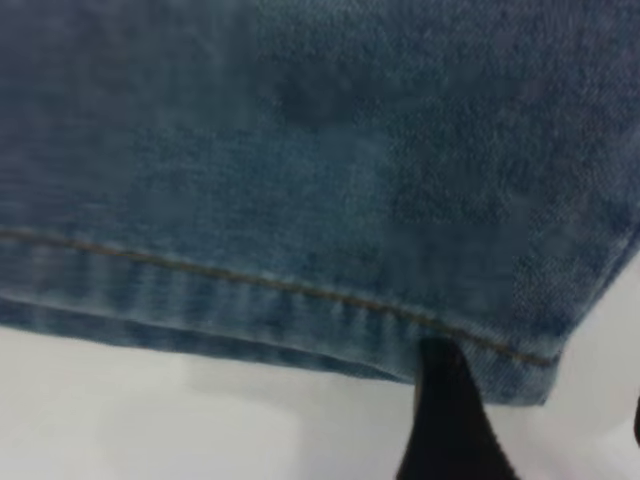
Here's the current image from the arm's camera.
How much distance separates the camera from point [237, 446]? approximately 17.5 centimetres
Which of point [382, 289] and point [414, 21] is the camera farther from? point [382, 289]
Is it point [169, 440] or point [226, 105] that's farther from the camera? point [169, 440]
Camera-to-point [249, 256] range? approximately 15.9 centimetres
Estimate the distance between the camera and point [73, 379]. approximately 16.8 centimetres
